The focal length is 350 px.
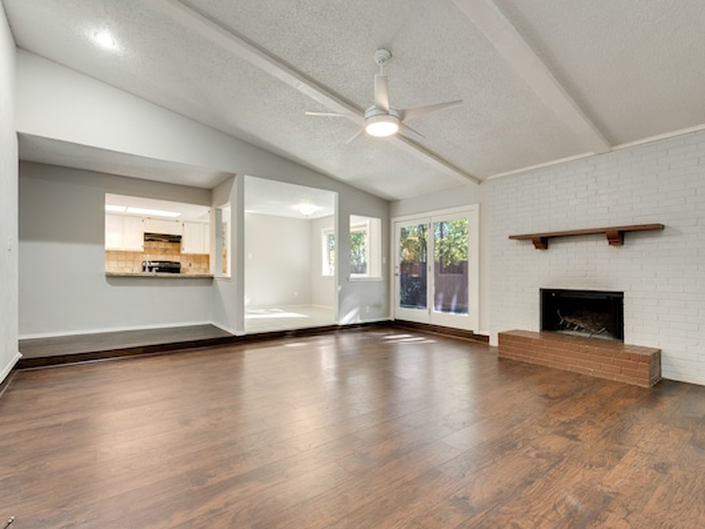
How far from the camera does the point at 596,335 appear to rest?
4404mm

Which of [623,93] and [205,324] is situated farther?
[205,324]

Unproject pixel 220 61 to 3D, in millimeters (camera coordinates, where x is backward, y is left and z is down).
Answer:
(-3654, 1404, -2144)

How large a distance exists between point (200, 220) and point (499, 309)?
6.86 meters

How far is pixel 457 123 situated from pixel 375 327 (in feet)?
13.1

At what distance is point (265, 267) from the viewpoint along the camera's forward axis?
30.5ft

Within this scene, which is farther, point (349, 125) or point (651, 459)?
point (349, 125)

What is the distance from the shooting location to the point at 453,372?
3.84 meters

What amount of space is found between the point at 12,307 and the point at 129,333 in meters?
1.63

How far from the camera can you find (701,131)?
3.58 metres

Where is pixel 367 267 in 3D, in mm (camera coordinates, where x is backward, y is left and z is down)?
(-7720, -312, 63)

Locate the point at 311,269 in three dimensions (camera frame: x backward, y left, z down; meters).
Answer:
(-10.18, 1.23, 0.16)

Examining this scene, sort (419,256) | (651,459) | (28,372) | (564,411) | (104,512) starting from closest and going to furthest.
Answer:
1. (104,512)
2. (651,459)
3. (564,411)
4. (28,372)
5. (419,256)

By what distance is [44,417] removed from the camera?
2496 millimetres

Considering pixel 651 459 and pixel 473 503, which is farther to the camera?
pixel 651 459

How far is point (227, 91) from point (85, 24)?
139cm

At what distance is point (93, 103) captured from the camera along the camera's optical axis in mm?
4164

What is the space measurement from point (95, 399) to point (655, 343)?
5.55 meters

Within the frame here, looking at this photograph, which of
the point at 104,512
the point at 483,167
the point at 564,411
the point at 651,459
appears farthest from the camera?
the point at 483,167

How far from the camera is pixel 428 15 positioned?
2.76 meters

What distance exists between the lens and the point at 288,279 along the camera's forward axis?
9727 mm

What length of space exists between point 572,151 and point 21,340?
751 cm

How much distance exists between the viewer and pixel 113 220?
24.4ft
